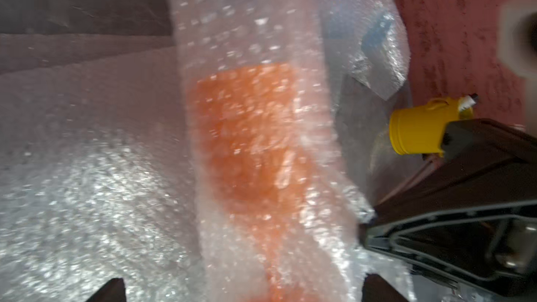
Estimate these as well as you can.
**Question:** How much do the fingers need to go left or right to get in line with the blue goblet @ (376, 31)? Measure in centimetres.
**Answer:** Right: 21.0 centimetres

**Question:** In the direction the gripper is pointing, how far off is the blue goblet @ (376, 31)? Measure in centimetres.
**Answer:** About 36.8 centimetres

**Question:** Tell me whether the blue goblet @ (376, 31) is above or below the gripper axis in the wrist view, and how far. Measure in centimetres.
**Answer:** Up: 6.3 centimetres

